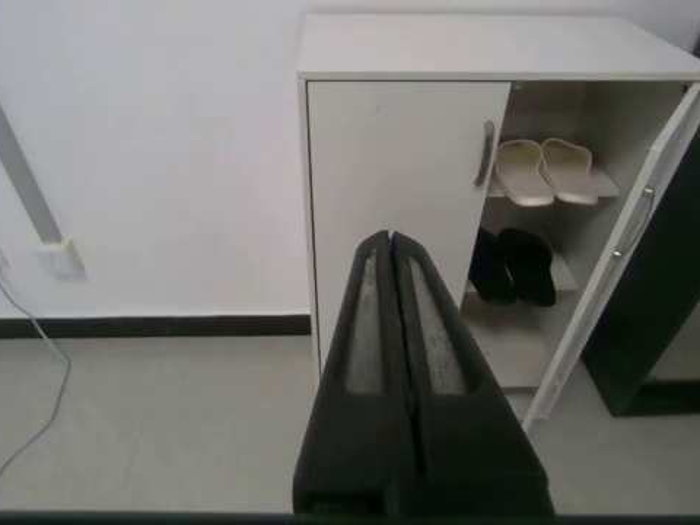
**Thinking about the handle, would the black slipper need to go farther away from the camera or closer to the camera to end up in the same spot?**
closer

**Up or down: where is the handle in the image relative to the black slipper?**
up

**Is the black slipper too wide for fingers limited to a 50 mm opening? True or false?**
true

**Must the handle go left or right to be in the horizontal centre of the picture?**
left

**To place the black slipper at the horizontal centre of the image, should we move it left or right?**
left

